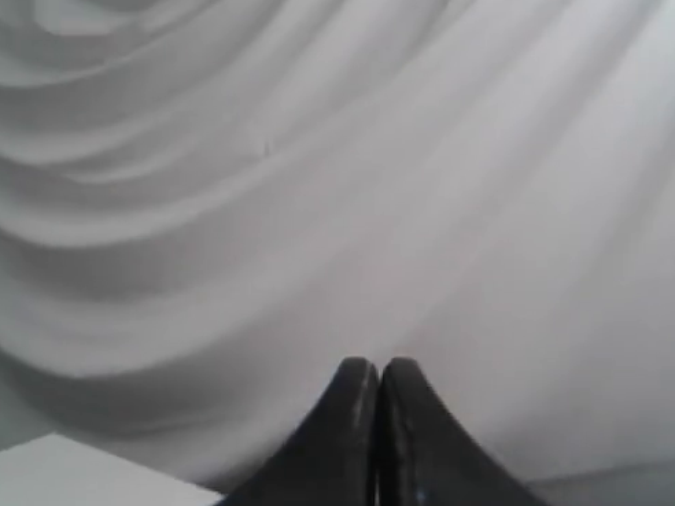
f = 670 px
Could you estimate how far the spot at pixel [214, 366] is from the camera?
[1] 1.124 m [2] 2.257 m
1
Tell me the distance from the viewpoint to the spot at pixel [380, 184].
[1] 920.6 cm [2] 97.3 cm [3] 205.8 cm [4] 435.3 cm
2
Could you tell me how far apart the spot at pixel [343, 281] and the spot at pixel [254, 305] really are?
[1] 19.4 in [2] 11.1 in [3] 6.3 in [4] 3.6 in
3
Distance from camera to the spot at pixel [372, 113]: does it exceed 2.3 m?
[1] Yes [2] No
2
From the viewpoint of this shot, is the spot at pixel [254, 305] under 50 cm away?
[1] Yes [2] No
2
